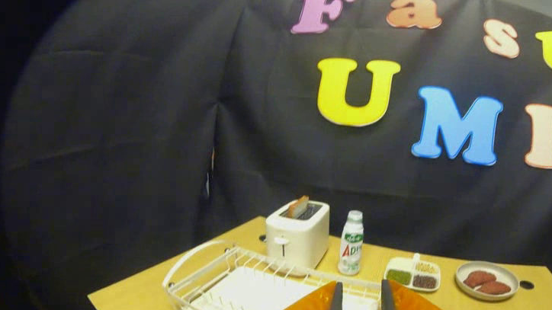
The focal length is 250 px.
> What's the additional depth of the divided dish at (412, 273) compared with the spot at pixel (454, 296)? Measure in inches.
4.7
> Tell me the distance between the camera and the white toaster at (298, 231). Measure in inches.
21.2
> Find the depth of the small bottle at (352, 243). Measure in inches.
21.1
